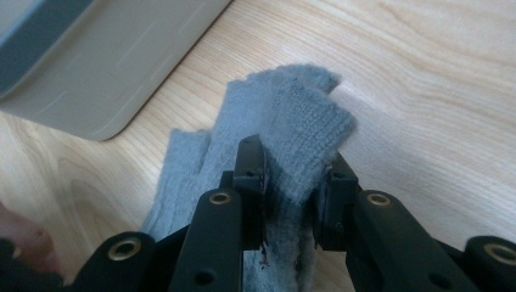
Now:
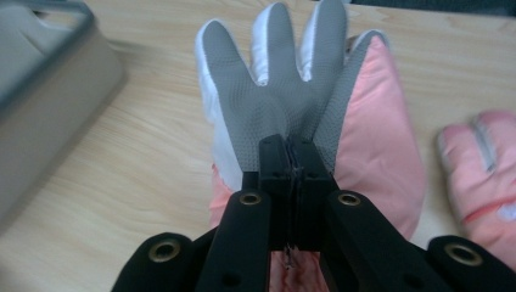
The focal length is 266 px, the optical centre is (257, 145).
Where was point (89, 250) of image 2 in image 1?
hidden
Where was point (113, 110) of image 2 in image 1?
out of view
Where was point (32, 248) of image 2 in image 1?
[160, 158]
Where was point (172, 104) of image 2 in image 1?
out of view
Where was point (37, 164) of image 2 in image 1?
[169, 44]
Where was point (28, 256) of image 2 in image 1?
[156, 167]
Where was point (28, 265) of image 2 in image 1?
[156, 179]
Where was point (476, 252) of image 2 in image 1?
on the gripper
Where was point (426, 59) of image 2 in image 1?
out of view
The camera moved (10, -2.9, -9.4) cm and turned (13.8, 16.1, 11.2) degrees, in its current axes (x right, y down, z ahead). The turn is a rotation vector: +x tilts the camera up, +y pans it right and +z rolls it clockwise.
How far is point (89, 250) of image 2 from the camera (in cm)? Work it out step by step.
In image 1: hidden, so can't triangulate
Depth by eye ≈ 23.0 cm
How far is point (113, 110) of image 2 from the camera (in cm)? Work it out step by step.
In image 1: out of view, so can't triangulate
Depth by eye ≈ 31.7 cm
